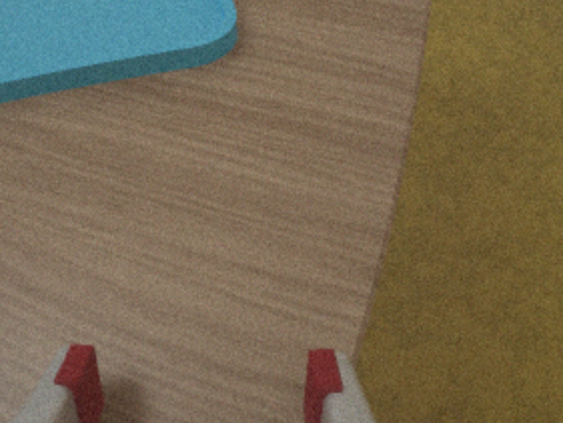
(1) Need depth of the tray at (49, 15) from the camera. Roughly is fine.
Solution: 22 cm.
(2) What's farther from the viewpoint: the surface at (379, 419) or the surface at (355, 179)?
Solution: The surface at (379, 419).
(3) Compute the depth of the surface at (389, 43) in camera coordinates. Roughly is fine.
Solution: 22 cm.
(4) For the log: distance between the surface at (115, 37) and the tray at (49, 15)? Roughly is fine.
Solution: 5 cm.
